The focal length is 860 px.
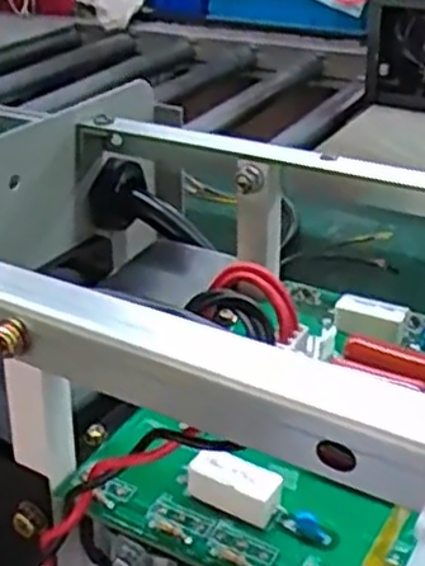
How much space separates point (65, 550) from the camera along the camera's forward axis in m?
0.231

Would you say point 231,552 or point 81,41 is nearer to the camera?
point 231,552

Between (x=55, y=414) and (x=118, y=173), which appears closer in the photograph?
(x=55, y=414)

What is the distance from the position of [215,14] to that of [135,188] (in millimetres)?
1859

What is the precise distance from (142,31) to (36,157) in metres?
1.910

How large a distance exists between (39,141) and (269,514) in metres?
0.162

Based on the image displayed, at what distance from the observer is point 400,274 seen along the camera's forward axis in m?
0.898

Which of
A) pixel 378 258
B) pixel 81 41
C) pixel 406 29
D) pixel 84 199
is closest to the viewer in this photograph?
pixel 84 199

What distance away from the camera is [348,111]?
59.97 inches

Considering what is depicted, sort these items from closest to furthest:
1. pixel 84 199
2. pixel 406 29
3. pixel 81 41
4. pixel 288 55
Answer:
pixel 84 199
pixel 406 29
pixel 288 55
pixel 81 41

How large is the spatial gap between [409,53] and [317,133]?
0.199m

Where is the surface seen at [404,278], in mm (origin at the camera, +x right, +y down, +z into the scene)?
(198, -5, 897)

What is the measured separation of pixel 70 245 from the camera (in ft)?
1.082

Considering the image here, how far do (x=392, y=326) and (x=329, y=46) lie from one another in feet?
5.889

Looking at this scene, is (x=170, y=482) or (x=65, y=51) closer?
(x=170, y=482)

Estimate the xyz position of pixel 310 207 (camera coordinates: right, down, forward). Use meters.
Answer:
(0.115, -0.089, 1.012)

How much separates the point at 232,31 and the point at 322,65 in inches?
11.52

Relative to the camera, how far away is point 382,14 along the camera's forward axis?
1.405 meters

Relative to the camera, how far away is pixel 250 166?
0.287 meters

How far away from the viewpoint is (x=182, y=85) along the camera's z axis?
65.83 inches

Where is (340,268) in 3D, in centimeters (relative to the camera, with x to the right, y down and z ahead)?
(13.2, -1.5, 89.3)

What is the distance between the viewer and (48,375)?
0.205 metres

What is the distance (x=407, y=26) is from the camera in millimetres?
1402
